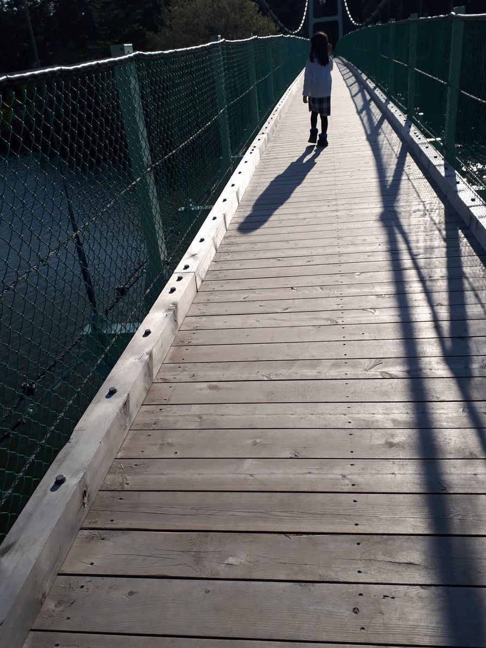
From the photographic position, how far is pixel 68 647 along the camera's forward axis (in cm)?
134

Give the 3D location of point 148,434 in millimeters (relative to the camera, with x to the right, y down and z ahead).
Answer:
(-305, 356, 2036)

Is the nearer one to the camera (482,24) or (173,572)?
(173,572)

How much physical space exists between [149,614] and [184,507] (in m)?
0.35

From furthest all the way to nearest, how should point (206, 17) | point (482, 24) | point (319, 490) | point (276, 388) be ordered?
1. point (206, 17)
2. point (482, 24)
3. point (276, 388)
4. point (319, 490)

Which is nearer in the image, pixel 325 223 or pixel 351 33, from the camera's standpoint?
pixel 325 223

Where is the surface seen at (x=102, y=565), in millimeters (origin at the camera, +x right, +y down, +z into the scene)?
(-343, 587, 1539)

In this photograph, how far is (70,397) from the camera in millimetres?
4658

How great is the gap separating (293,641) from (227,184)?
375 centimetres

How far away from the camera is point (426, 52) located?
5962 mm

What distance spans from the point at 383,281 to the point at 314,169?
2782mm

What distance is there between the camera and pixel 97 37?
34.8 metres

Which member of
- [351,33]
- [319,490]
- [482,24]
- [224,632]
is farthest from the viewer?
[351,33]

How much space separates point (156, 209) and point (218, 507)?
208cm

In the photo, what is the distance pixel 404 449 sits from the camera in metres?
1.83

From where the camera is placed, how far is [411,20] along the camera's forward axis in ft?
20.6

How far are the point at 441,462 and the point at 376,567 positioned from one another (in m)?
0.43

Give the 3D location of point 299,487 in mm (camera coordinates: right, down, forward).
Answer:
(154, 445, 1727)

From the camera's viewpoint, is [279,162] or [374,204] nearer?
[374,204]

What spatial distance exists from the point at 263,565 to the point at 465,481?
59cm

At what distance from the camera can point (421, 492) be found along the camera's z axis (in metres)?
1.66

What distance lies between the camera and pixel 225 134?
559 centimetres

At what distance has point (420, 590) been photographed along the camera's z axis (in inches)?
54.4
